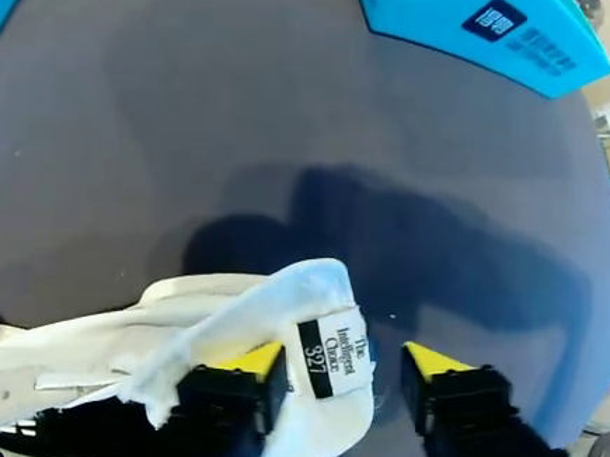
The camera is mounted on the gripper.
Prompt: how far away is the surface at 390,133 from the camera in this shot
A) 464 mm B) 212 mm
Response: B)

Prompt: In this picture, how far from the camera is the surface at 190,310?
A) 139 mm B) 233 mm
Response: A)

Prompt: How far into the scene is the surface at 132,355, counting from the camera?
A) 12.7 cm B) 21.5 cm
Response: A)

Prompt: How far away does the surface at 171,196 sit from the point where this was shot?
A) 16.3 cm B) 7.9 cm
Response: A)

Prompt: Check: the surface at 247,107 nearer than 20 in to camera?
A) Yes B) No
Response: A)

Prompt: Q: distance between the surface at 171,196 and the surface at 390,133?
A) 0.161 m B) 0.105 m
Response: A)

